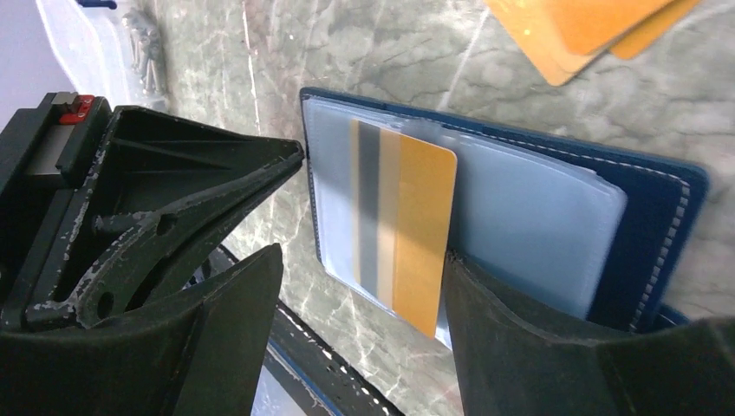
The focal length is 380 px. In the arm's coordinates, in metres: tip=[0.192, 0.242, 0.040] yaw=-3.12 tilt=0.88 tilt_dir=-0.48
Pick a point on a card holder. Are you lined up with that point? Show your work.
Card holder: at (662, 184)
Where the gripper would land if it went straight down: (390, 237)
Offset right in the image: about 0.081 m
Offset up in the image: about 0.048 m
Image right, in the arm's axes = (cos(yaw), sin(yaw)) = (cos(-3.12), sin(-3.12)) = (-1.000, -0.022)
Image up, in the arm's axes = (-sin(yaw), cos(yaw)) = (0.022, -1.000)
Move = offset right * image right + offset up * image up = 0.081 * (-1.000, -0.022) + 0.048 * (0.022, -1.000) = (-0.080, -0.050) m
Goal = tip + move = (0.192, 0.242) + (-0.080, -0.050) = (0.112, 0.192) m
Length of the move = sqrt((-0.080)^2 + (-0.050)^2) = 0.094 m
Lined up (within 0.02 m)? 0.094 >= 0.02, so no
